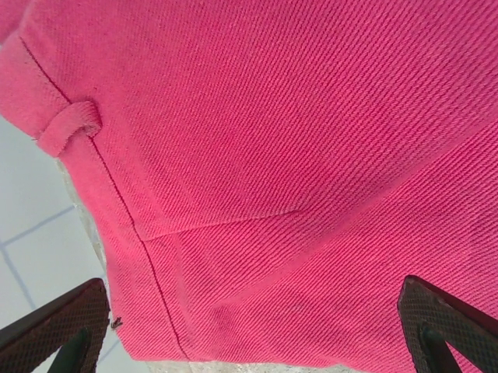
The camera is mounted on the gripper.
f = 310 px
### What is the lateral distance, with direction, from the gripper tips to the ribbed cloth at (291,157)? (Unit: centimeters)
Estimate: 1.4 cm right.

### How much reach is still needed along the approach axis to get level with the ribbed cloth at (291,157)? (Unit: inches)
Estimated 1.5 in.

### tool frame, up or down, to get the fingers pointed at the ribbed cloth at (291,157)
It's up.

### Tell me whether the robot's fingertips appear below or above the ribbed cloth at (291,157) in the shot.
In the shot, the robot's fingertips are below the ribbed cloth at (291,157).

